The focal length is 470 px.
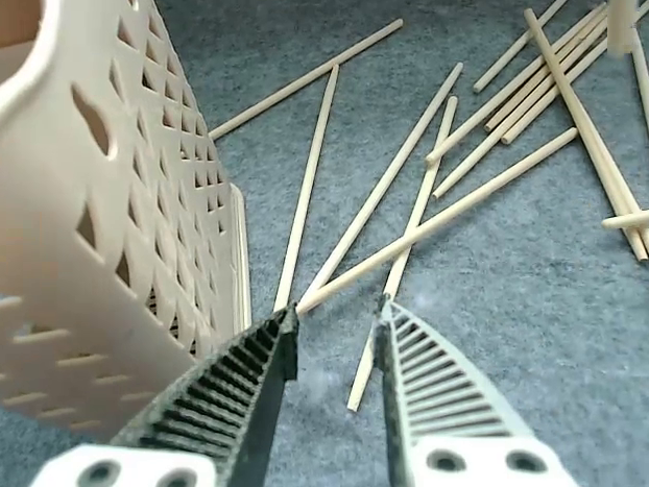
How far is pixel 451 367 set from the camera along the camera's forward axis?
0.339 ft

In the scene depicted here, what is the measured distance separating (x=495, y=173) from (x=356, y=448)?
0.535 feet

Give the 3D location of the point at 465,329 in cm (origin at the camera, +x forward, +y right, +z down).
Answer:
(21.4, 6.3, 3.8)

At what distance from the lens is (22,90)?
78mm

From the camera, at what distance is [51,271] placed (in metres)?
0.092

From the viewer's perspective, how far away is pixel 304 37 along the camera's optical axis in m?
0.333

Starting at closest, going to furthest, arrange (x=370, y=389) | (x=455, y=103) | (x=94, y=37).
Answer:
(x=94, y=37) → (x=370, y=389) → (x=455, y=103)

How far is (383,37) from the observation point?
13.07 inches

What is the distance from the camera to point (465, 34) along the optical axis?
33.1 centimetres

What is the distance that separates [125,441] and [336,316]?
144mm

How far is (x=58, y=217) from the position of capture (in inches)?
3.45

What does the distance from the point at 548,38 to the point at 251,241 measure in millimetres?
247

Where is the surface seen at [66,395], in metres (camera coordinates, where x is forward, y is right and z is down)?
(0.134, -0.073, 0.043)

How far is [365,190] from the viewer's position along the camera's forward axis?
0.259m

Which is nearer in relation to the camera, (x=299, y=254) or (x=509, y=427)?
(x=509, y=427)

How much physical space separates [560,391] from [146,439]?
0.176 m

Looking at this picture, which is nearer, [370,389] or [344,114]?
[370,389]

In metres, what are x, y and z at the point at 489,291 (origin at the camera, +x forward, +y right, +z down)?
(0.224, 0.077, 0.022)

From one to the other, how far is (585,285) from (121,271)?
20.5cm

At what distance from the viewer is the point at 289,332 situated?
0.417 ft

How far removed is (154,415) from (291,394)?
11.8 cm

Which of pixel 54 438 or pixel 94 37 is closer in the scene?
pixel 94 37

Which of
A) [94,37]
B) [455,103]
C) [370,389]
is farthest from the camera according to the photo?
[455,103]
